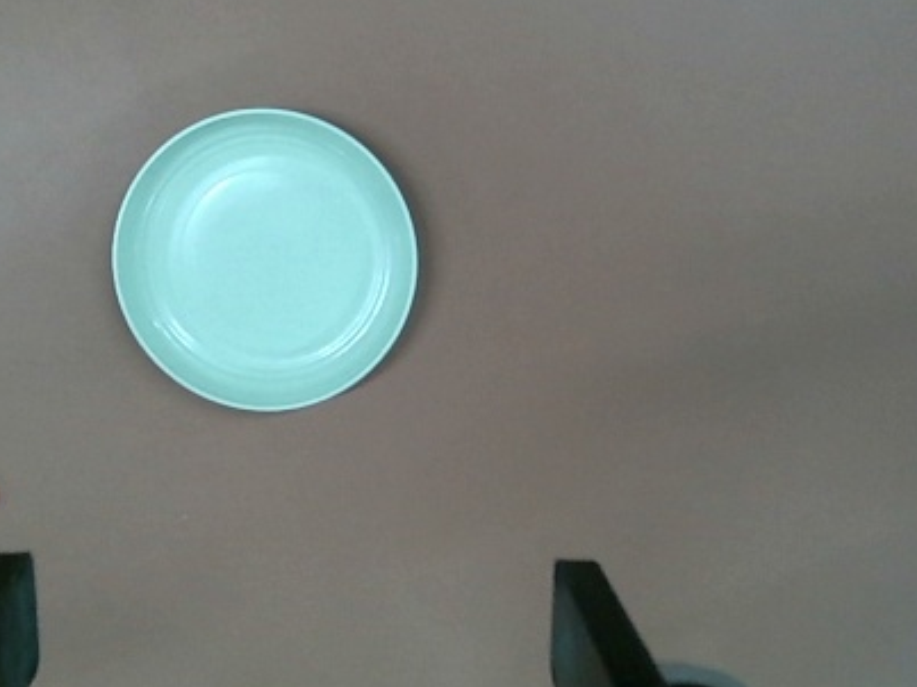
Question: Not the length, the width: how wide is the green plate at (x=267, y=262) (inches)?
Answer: Best guess: 7.9 inches.

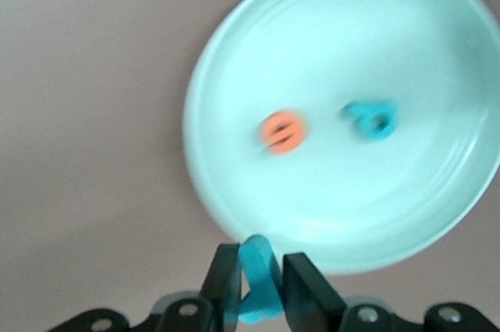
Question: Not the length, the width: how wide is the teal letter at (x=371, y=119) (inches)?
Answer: Best guess: 1.1 inches.

